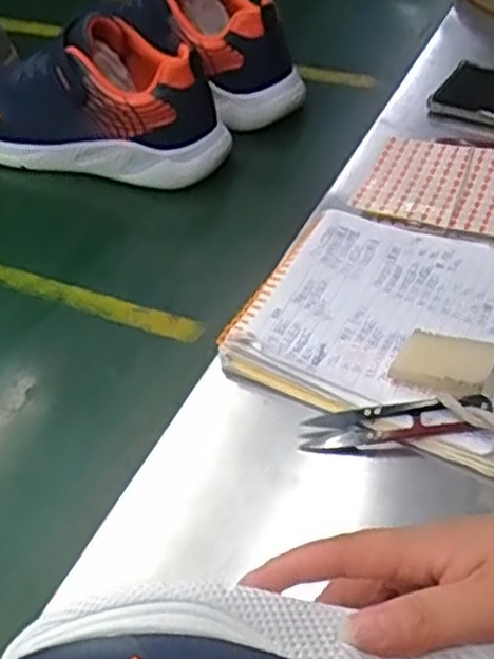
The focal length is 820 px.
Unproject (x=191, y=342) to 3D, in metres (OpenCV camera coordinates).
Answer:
(-0.037, 0.009, 0.559)

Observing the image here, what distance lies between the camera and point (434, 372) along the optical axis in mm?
452

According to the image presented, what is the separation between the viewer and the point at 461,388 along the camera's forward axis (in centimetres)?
43.9

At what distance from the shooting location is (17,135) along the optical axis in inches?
27.54

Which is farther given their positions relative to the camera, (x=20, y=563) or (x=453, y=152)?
(x=453, y=152)

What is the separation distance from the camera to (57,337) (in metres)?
0.56

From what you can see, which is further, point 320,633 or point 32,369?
point 32,369

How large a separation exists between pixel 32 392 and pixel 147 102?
0.24 m

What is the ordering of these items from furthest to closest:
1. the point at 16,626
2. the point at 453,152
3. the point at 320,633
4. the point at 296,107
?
the point at 296,107 → the point at 453,152 → the point at 16,626 → the point at 320,633

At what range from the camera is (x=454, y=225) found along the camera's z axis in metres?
0.56

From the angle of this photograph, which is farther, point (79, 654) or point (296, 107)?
point (296, 107)

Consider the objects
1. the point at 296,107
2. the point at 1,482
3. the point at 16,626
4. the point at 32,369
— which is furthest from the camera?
the point at 296,107

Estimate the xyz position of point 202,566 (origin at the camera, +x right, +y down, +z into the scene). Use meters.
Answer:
(-0.022, 0.118, 0.406)

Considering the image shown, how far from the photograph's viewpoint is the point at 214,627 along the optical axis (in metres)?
0.29

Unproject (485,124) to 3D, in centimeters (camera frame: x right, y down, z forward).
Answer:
(19.0, -16.3, 65.0)

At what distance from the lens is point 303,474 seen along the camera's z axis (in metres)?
0.44

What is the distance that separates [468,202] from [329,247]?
10.5 centimetres

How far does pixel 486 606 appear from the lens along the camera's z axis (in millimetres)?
280

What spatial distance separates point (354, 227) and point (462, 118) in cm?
17.2

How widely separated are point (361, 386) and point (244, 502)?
0.316ft

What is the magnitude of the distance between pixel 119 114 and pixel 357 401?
320 mm

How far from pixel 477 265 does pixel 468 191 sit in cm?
7.8

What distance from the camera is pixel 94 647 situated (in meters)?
0.29
